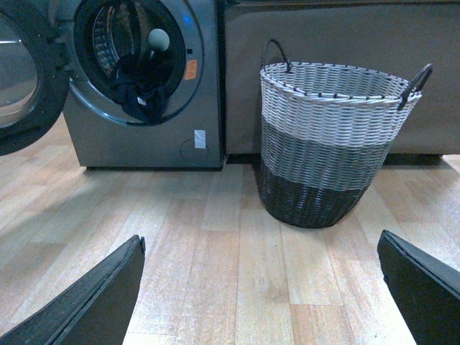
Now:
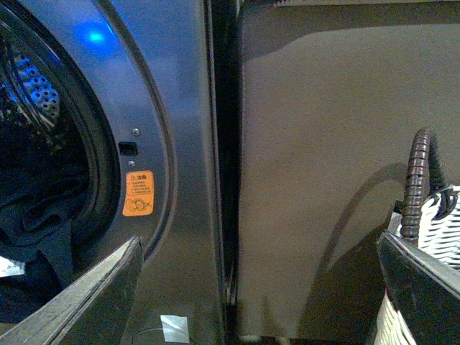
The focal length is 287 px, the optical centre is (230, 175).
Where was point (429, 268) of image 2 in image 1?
on the gripper
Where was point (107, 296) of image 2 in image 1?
on the gripper
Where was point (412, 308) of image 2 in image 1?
on the gripper
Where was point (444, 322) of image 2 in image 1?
on the gripper
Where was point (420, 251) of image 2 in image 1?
on the gripper
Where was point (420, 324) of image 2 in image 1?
on the gripper
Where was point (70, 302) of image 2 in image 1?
on the gripper
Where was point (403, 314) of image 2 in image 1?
on the gripper
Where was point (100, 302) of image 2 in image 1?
on the gripper
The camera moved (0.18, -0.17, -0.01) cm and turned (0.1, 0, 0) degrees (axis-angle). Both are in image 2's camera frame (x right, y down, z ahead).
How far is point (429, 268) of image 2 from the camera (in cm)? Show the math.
Same point in image 1: it moves with the camera, so can't triangulate
Depth ≈ 7.8 cm
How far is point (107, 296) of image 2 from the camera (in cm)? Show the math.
Same point in image 1: it moves with the camera, so can't triangulate
Depth ≈ 7.6 cm
